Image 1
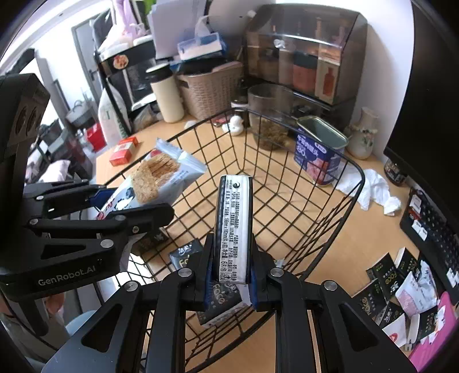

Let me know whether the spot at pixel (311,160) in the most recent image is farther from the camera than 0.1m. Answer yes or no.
Yes

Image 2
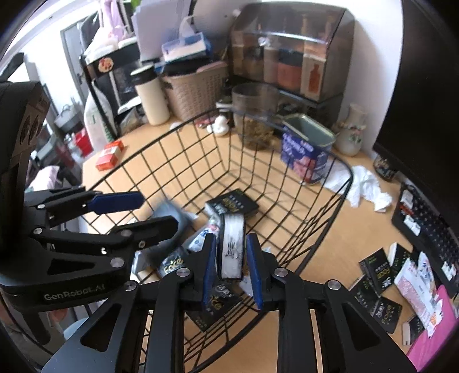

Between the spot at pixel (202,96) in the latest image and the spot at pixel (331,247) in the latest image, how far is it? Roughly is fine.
0.41m

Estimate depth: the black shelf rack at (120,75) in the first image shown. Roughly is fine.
0.81m

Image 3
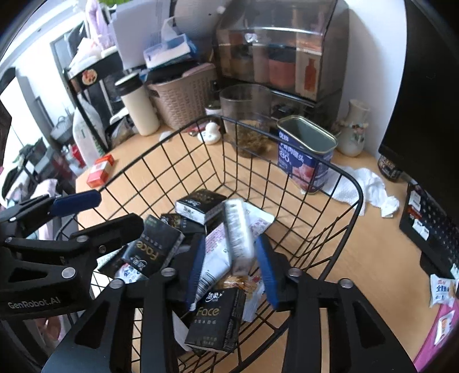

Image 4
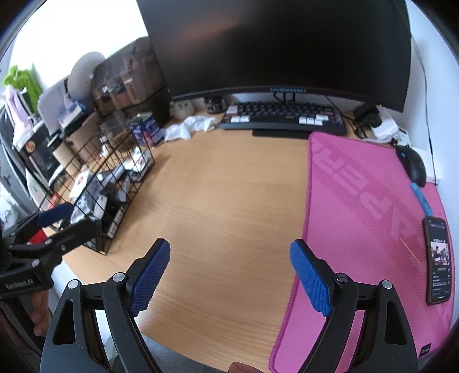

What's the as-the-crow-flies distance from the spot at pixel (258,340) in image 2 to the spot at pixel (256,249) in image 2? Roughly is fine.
0.15m

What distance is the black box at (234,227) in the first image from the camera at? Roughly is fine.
0.09m

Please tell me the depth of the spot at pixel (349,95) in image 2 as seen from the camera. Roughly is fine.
0.28m

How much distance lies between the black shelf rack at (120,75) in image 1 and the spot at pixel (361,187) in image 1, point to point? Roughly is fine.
1.32m

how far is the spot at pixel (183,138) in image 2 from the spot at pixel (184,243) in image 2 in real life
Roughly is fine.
0.27m

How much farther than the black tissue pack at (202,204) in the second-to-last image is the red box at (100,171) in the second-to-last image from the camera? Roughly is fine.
0.12m

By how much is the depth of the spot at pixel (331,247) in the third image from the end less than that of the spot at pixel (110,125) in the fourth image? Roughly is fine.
0.19m

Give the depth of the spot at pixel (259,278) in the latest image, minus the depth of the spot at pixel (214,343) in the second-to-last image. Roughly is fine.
0.09m

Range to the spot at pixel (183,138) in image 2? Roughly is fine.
0.40m

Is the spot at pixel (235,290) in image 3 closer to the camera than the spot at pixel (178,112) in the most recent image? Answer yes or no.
Yes

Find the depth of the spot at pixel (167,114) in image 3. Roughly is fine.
0.39m

